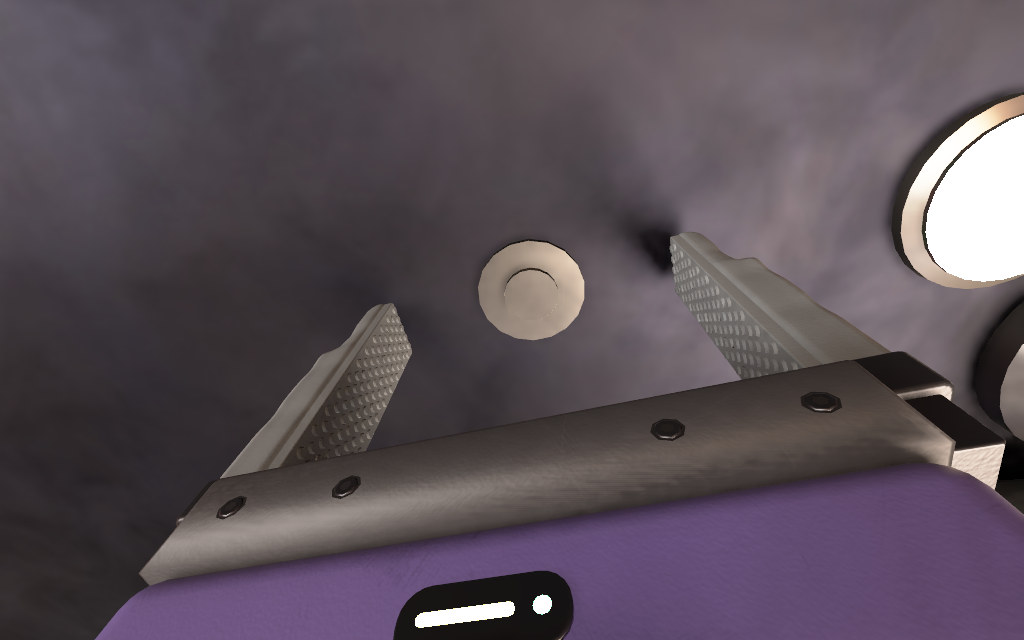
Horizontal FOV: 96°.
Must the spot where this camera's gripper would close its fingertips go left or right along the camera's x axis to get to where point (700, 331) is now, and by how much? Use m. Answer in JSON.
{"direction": "right", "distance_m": 0.073}

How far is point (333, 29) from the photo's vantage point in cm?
15.5

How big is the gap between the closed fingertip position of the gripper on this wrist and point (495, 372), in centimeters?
4.4

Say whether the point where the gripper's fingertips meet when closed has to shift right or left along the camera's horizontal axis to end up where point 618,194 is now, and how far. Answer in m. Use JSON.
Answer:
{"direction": "right", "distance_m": 0.032}

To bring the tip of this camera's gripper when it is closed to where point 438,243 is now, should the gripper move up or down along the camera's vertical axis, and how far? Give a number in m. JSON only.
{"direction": "up", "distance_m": 0.022}

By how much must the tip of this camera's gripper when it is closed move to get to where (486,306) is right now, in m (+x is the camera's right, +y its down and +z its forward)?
(-0.019, 0.003, 0.008)

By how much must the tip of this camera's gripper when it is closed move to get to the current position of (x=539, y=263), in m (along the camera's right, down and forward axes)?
(0.003, -0.014, -0.001)

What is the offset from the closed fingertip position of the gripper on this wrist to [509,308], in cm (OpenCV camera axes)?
(-0.9, 0.4, 0.5)

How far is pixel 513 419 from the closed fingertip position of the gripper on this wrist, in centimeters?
6.8

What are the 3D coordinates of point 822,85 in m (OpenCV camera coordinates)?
(0.106, -0.080, 0.157)

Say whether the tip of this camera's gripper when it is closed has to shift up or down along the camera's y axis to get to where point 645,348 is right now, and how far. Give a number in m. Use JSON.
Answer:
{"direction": "down", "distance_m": 0.021}

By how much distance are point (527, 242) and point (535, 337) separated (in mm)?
42

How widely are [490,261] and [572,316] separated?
1.64 inches

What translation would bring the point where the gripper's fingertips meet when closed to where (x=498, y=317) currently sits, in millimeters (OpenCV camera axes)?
(-14, 8, 10)

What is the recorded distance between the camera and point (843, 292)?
18.9 centimetres

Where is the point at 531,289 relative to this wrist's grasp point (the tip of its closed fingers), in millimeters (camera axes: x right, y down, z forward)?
(0, -3, 1)

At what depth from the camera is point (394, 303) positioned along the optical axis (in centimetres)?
19.7

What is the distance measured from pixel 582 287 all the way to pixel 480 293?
1.65 inches

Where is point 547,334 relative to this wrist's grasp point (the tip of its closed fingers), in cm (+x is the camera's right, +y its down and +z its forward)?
(0.7, 1.5, 1.3)

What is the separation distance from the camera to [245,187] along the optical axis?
0.584 feet
